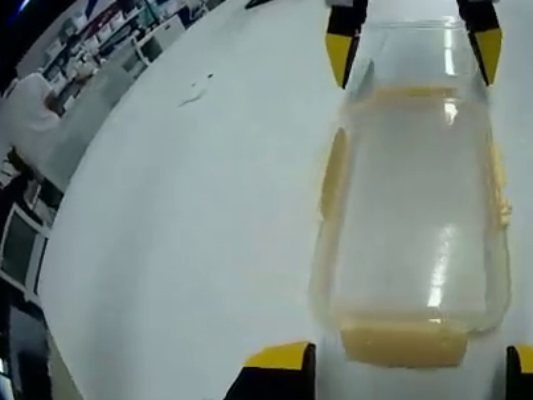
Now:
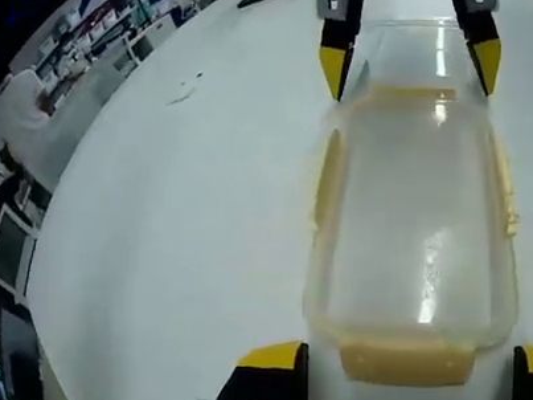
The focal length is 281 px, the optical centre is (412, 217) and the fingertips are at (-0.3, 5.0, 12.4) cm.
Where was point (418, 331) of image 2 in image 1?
[416, 315]
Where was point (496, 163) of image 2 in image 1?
[491, 158]
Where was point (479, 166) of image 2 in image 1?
[478, 162]
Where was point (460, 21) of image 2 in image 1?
[462, 12]
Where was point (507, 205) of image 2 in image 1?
[500, 198]
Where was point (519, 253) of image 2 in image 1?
[512, 244]
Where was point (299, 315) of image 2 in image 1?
[305, 304]
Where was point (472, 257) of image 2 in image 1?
[469, 248]
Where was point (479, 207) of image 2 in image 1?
[476, 201]
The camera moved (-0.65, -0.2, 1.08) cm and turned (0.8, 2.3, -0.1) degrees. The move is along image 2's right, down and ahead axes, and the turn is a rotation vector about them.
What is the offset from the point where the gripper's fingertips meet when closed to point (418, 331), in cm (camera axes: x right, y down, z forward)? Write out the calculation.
Match in image 1: (416, 315)
Lens distortion: too large to triangulate
Estimated depth ≈ 13.4 cm
Right of the camera ≈ 0.3 cm
Down from the camera ≈ 5.8 cm
From the fingertips = (right, down, depth) - fingertips = (0.3, 5.8, 13.4) - (-0.3, 5.0, 12.4) = (0.6, 0.8, 1.0) cm
Between the fingers? maybe
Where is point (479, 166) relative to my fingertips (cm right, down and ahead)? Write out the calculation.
Match in image 1: (478, 162)
Lens distortion: small
Corrected for the turn = (478, 162) rotated by (-0.8, -2.3, 0.1) degrees = (466, 167)
Disparity in x = 466 - 479 = -13 px
Pixels from centre = 466 - 412 = 54 px
Depth = (focal length * move right - pixels from centre * move ahead) / disparity = (281 * (-0.65) - 54 * 1.08) / (-13) = (-182.65 - 58.32) / (-13) = -240.97 / (-13) = 18.5 cm
Right of the camera ≈ 4.6 cm
Down from the camera ≈ -3.5 cm
From the fingertips = (right, down, depth) - fingertips = (4.6, -3.5, 18.5) - (-0.3, 5.0, 12.4) = (4.9, -8.5, 6.1) cm
Between the fingers? no
